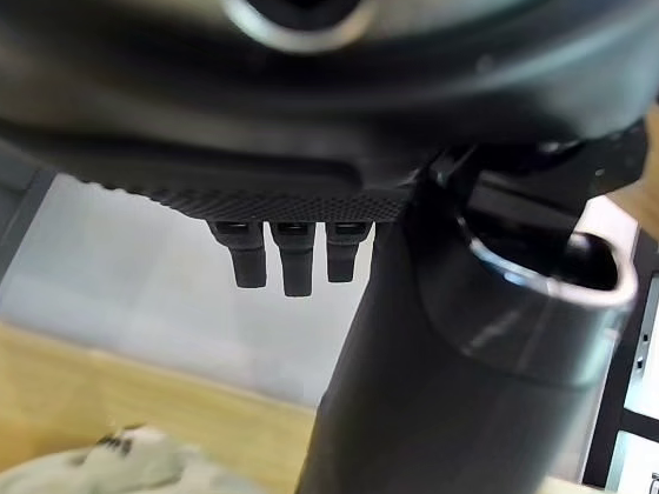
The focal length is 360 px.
estimated depth of the point at (499, 391) ... 57 mm.
the point at (499, 391) ↔ the point at (591, 87) distance ... 48 mm.
the point at (444, 426) depth ... 62 mm.
distance camera to the point at (591, 87) ... 52 mm.
the point at (300, 195) observed depth ... 77 mm.
distance camera to the point at (537, 487) ... 67 mm.
the point at (235, 102) range from camera ... 55 mm.
